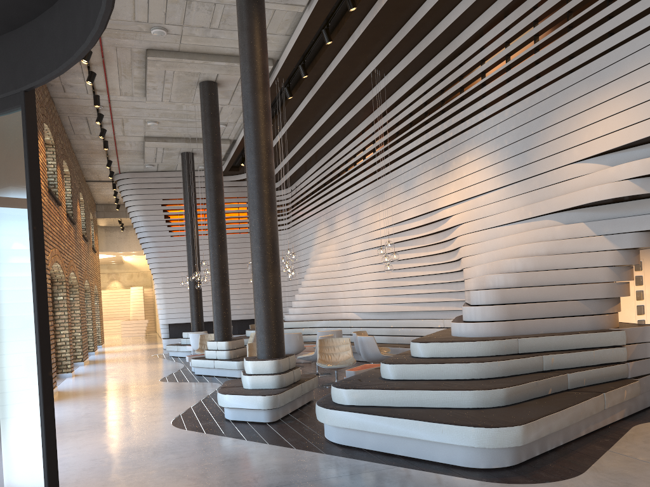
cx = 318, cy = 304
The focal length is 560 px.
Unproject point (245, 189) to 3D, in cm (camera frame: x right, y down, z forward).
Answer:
(-258, -405, 1974)

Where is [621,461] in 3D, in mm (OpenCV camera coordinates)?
(2419, 1256, 4464)

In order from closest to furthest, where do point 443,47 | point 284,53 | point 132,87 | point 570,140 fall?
point 570,140, point 443,47, point 284,53, point 132,87

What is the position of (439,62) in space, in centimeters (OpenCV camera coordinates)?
(200, -399, 924)

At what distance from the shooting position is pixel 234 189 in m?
19.7

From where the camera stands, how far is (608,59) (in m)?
6.06

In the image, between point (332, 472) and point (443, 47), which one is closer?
point (332, 472)

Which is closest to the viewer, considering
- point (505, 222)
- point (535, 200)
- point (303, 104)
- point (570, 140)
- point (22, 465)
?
point (22, 465)

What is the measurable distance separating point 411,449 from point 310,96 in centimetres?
927

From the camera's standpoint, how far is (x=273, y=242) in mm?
7223

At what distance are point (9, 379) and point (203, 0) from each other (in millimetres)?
7534

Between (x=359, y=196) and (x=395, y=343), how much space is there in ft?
11.5

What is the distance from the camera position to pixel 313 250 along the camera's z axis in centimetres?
1657

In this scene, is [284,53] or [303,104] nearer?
[284,53]

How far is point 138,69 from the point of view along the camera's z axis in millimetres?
10945

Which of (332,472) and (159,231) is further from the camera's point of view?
(159,231)

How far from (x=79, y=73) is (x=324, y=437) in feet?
30.1

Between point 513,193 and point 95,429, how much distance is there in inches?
247

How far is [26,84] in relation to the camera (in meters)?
2.49

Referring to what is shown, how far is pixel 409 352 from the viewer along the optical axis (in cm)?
672

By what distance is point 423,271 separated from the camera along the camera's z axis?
11069 millimetres

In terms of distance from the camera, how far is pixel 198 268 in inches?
651

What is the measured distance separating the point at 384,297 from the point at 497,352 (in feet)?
21.6
